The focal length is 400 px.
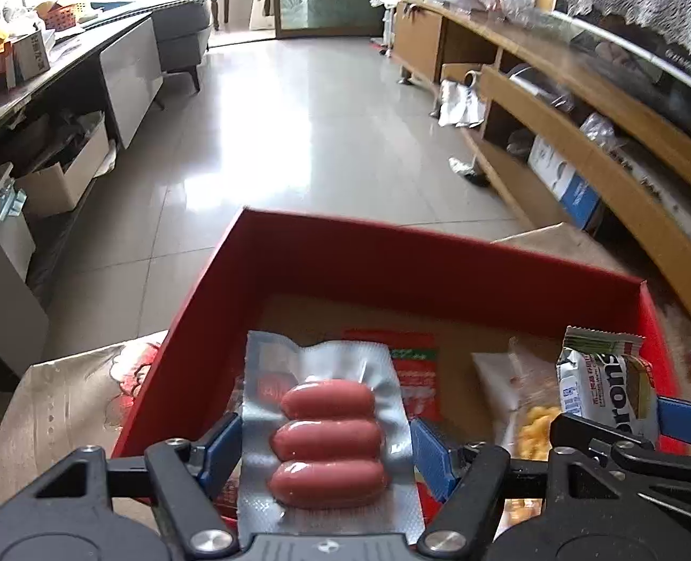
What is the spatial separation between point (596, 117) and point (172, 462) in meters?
0.634

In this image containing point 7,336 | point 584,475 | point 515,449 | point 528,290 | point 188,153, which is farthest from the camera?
point 188,153

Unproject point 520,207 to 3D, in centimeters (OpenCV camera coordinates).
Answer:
(31.0, -13.7, 65.5)

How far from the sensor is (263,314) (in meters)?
0.268

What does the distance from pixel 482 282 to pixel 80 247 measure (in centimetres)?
80.9

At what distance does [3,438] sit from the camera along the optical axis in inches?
7.33

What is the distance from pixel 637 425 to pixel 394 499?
4.50 inches

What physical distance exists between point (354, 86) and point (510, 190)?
37.37 inches

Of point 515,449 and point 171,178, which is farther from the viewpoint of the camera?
point 171,178

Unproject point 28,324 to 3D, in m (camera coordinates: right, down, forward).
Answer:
(-0.404, 0.042, 0.388)

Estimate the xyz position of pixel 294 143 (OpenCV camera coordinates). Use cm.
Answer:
(-13.5, -37.4, 103.4)

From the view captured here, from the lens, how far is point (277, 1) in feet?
6.373

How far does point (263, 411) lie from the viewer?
0.138 m

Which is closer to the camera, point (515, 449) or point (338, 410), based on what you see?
point (338, 410)

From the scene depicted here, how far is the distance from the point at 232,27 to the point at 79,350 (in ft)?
9.317

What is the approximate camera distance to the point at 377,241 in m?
0.241

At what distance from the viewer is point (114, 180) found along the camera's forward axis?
901 mm

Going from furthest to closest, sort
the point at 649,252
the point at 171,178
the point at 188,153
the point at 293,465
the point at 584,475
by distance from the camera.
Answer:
the point at 188,153 → the point at 171,178 → the point at 649,252 → the point at 293,465 → the point at 584,475

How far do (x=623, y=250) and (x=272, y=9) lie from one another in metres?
2.377

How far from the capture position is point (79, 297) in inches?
24.34

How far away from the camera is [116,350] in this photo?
9.55 inches

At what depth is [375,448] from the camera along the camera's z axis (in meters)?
0.132

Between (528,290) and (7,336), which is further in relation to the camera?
(7,336)
